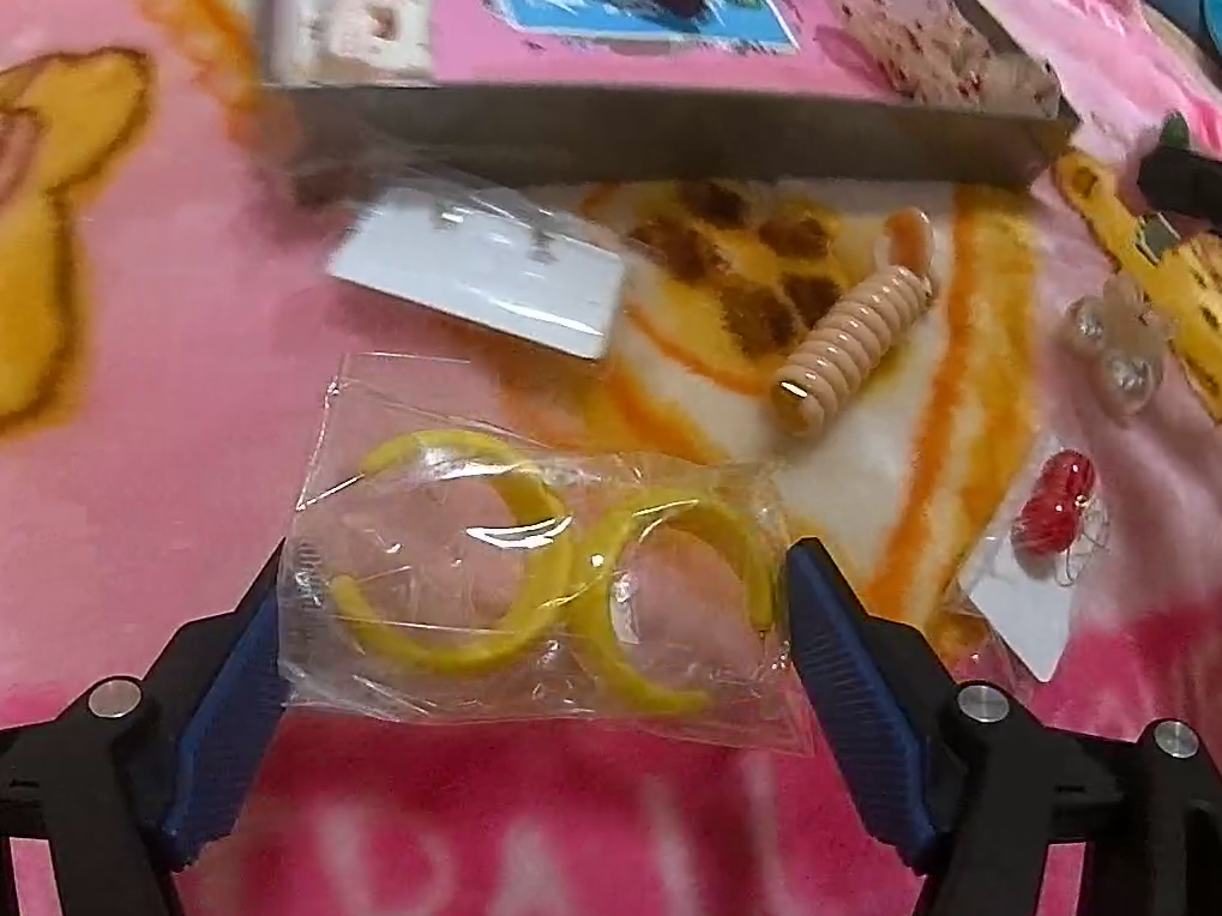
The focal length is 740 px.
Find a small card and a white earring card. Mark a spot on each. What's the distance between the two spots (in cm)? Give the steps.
Small card: pixel (1046, 553), depth ≈ 15.3 cm
White earring card: pixel (482, 277), depth ≈ 16.7 cm
Offset in the image plane ≈ 15.7 cm
Depth offset = 16.7 - 15.3 = 1.4 cm
Total distance = √(offset in the image plane² + depth offset²) = √(15.7² + 1.4²) = 15.8 cm
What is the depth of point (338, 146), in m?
0.176
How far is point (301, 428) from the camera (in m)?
0.154
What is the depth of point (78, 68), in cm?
20.6
